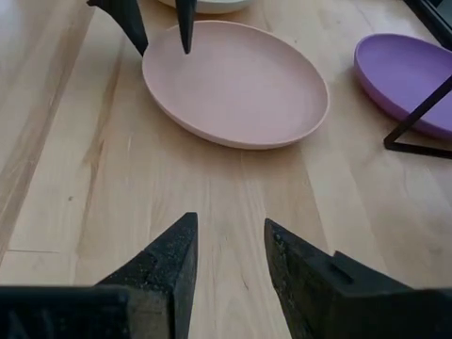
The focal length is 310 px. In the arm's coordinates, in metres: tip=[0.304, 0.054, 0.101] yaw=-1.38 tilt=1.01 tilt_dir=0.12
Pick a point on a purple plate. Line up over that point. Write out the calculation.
Purple plate: at (404, 66)
Spot straight below the gripper: (192, 305)
Offset right in the image ≈ 0.288 m
Offset up in the image ≈ 0.317 m
Image right, in the arm's axes = (cos(yaw), sin(yaw)) = (cos(-1.38), sin(-1.38)) = (0.190, -0.982)
Image up, in the arm's axes = (-sin(yaw), cos(yaw)) = (0.982, 0.190)
Move = offset right × image right + offset up × image up = 0.288 × (0.190, -0.982) + 0.317 × (0.982, 0.190) = (0.366, -0.223) m
New position = tip + move = (0.304, 0.054) + (0.366, -0.223) = (0.670, -0.169) m
Distance to move = √(0.366² + (-0.223)²) = 0.429 m
Lined up before the move (within 0.02 m)? 0.429 ≥ 0.02, so no
